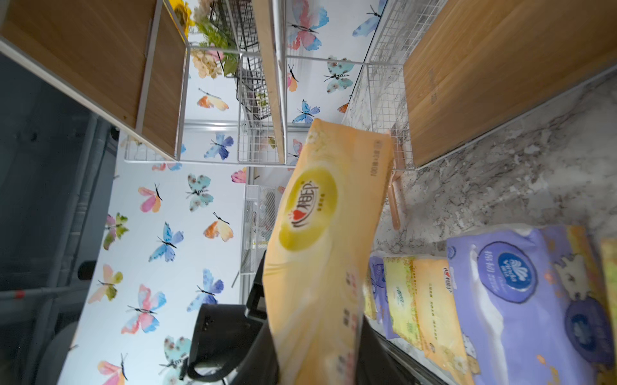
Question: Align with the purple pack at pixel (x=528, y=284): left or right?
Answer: From what I can see, right.

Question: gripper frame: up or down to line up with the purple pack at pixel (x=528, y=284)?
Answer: You'd move down.

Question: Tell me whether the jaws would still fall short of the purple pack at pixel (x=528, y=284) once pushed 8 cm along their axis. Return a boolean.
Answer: False

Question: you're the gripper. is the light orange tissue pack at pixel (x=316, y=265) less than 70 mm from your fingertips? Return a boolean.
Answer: True

